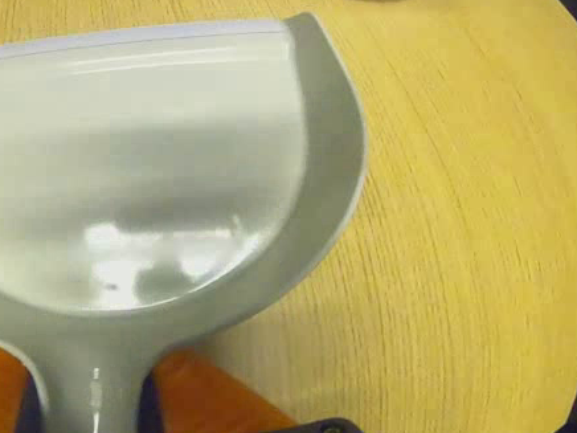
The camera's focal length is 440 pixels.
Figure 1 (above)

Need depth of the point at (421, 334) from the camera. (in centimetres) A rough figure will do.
The point at (421, 334) sits about 20 cm away.
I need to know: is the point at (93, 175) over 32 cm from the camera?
no
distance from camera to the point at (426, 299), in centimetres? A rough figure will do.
21 cm, roughly.
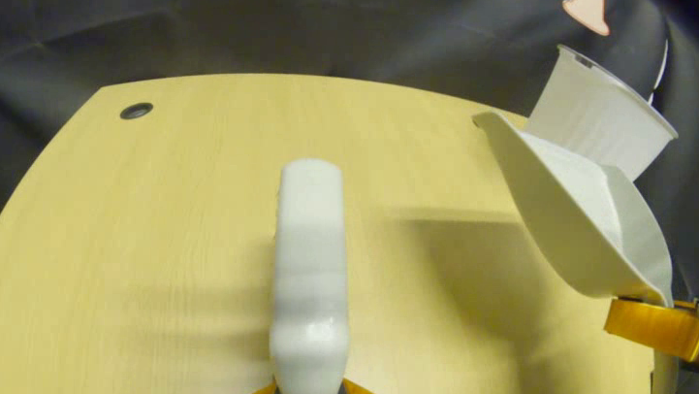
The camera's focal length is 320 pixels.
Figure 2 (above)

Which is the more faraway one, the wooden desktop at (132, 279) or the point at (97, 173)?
The point at (97, 173) is farther.
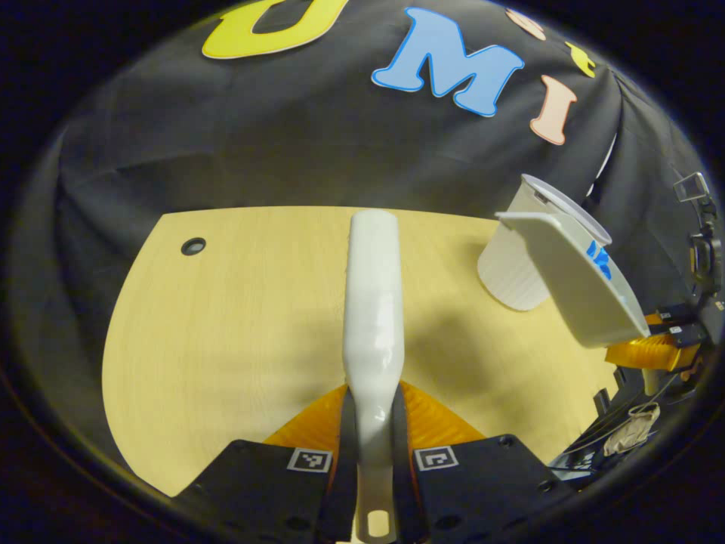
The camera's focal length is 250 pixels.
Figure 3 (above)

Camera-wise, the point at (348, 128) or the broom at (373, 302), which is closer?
The broom at (373, 302) is closest.
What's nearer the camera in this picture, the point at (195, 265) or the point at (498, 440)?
The point at (498, 440) is nearer the lens.
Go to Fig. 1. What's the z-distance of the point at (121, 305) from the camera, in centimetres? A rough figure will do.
It's 15 cm away.
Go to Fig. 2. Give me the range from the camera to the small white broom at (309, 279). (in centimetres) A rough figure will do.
It's about 12 cm away.
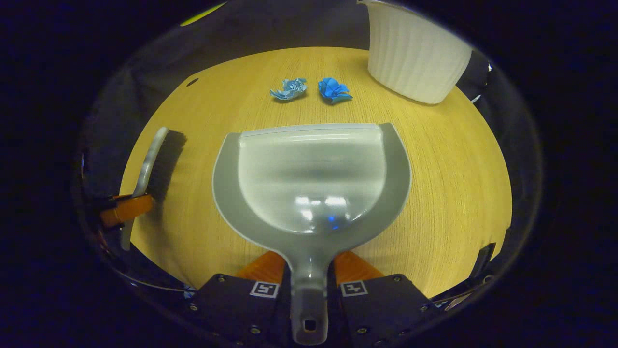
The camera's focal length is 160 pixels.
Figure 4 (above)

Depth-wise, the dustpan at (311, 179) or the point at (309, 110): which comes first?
That's the dustpan at (311, 179).
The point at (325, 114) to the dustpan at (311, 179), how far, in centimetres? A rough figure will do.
I'd say 11 cm.
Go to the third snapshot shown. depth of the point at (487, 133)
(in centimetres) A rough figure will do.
About 48 cm.
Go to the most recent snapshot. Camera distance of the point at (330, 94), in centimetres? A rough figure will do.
Roughly 19 cm.
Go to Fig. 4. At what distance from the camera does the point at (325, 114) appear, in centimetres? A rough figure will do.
Estimated at 20 cm.
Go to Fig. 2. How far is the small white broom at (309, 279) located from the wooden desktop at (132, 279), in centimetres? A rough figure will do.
It's about 19 cm.
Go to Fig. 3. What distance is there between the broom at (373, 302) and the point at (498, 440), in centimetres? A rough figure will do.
It comes to 10 cm.
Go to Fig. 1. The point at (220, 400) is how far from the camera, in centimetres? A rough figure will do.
The point at (220, 400) sits about 11 cm away.
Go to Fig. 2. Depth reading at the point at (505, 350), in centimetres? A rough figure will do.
The depth is 22 cm.
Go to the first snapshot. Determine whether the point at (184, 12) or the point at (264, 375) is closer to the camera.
Pretty sure it's the point at (264, 375).
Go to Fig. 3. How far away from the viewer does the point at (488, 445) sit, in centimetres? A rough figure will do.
Around 6 cm.
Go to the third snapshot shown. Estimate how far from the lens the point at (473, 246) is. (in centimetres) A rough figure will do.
It's 61 cm away.
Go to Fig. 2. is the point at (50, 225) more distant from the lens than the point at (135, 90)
no
